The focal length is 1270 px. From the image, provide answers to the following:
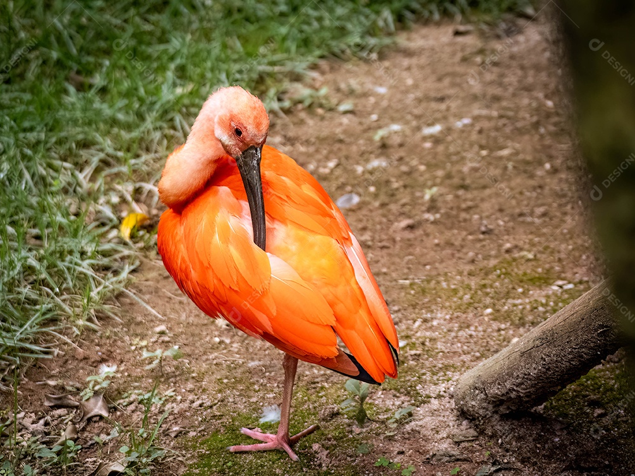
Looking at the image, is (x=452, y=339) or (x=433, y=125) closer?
(x=452, y=339)

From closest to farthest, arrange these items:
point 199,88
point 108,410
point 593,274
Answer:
point 108,410 < point 593,274 < point 199,88

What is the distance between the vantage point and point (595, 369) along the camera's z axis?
19.9 feet

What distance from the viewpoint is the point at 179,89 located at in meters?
9.90

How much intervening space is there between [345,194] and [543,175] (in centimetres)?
138

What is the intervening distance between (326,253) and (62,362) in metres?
1.97

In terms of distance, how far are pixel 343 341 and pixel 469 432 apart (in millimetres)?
932

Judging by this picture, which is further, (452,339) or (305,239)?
(452,339)

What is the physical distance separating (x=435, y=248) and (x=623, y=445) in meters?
2.96

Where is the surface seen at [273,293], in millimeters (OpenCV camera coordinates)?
(-168, 216, 4894)

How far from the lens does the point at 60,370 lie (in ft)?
20.9

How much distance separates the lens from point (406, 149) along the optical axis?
9549 mm

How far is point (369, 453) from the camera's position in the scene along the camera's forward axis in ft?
18.0

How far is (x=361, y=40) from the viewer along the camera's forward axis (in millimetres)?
11439

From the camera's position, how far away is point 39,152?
8485mm

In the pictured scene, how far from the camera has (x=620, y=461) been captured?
504 centimetres

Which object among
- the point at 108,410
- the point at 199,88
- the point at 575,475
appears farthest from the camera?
the point at 199,88

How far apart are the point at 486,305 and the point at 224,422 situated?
182 cm

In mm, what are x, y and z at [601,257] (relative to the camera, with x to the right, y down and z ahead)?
(398, 27, 1776)

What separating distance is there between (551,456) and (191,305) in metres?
2.83

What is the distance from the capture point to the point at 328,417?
236 inches

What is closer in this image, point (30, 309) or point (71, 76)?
point (30, 309)

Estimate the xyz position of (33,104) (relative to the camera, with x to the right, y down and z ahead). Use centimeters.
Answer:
(-205, -97, 916)
